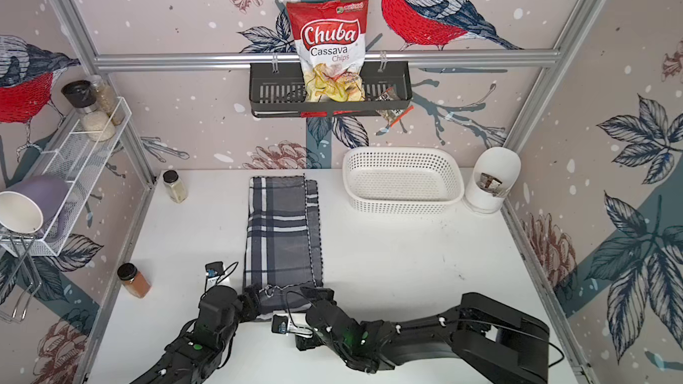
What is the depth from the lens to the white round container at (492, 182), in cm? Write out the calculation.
Edge pixels: (484, 215), (501, 148)
True size ≈ 20.4 cm
Size in pixels = sqrt((501 - 484)^2 + (215 - 148)^2) = 69 px
Focal length ≈ 370 px
Depth = focal length * true size / size in pixels = 370 * 20.4 / 69 = 109.4 cm
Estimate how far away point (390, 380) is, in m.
0.840
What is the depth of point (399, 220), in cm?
110.7
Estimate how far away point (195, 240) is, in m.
1.079
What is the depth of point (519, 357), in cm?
46.6
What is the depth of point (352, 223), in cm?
111.5
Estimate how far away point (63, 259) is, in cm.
86.6
